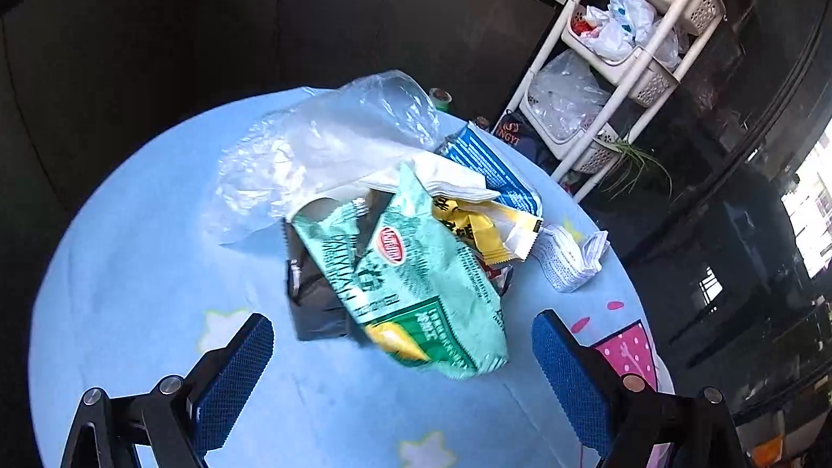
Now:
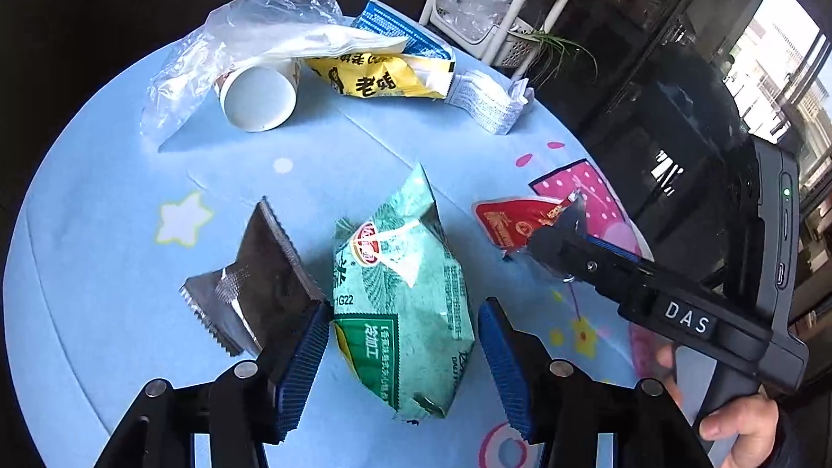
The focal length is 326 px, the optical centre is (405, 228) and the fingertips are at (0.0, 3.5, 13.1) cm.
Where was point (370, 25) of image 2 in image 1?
[462, 156]
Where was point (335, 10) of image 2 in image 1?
[434, 124]
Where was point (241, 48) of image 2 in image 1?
[322, 175]
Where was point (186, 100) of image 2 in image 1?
[255, 218]
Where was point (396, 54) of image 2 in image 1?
[483, 207]
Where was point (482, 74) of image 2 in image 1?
[564, 230]
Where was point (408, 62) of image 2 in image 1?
[494, 216]
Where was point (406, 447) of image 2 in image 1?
out of view
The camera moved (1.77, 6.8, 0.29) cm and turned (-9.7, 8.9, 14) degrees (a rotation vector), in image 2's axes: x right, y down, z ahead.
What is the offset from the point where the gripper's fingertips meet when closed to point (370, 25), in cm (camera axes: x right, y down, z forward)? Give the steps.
Match in image 1: (462, 156)
Lens distortion: too large to triangulate
Estimated depth ~ 23.2 cm
Right of the camera ~ -2.9 cm
Down from the camera ~ -16.9 cm
From the fingertips = (right, down, depth) - fingertips = (-2.9, -16.9, 23.2) - (0.0, 3.5, 13.1) = (-2.9, -20.4, 10.1) cm
Between the fingers? no
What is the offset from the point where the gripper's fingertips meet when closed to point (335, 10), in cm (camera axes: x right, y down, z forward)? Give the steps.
Match in image 1: (434, 124)
Lens distortion: too large to triangulate
Estimated depth ~ 22.1 cm
Right of the camera ~ -5.8 cm
Down from the camera ~ -18.0 cm
From the fingertips = (right, down, depth) - fingertips = (-5.8, -18.0, 22.1) - (0.0, 3.5, 13.1) = (-5.8, -21.5, 9.0) cm
Between the fingers? no
